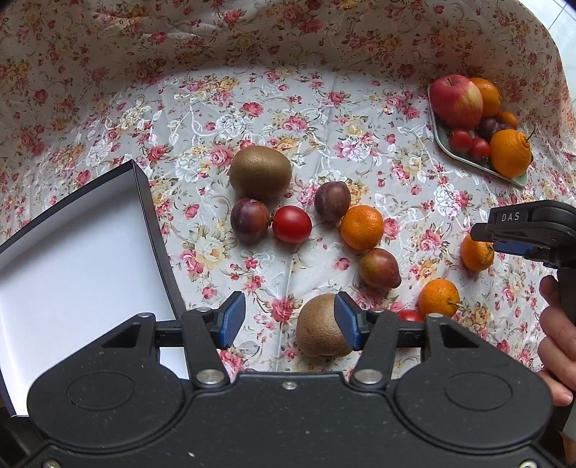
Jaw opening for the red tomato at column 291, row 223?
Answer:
Roughly 0.033 meters
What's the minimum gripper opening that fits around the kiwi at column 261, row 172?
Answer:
Roughly 0.054 meters
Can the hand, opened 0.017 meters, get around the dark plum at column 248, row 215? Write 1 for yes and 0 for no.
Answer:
0
